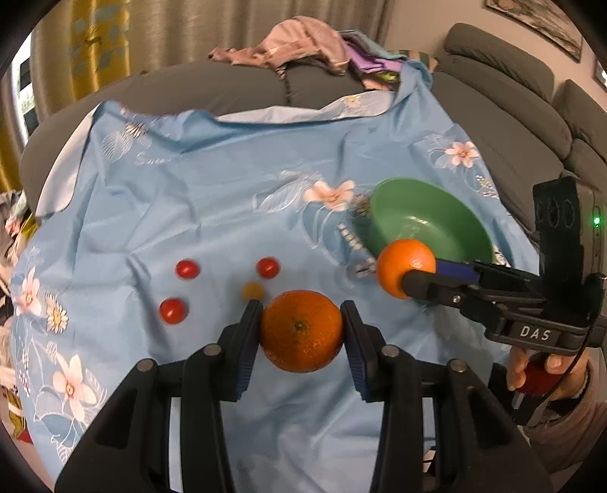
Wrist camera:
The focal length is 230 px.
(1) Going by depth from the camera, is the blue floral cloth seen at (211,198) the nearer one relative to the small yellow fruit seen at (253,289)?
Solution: No.
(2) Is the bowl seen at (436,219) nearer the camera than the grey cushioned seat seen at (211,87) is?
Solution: Yes.
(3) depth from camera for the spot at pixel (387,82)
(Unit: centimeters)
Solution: 59.5 centimeters.
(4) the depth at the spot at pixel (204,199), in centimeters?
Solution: 34.3 centimeters.
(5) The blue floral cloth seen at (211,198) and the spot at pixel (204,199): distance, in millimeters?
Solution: 13 millimeters.
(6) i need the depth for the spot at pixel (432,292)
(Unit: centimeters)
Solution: 12.6 centimeters.
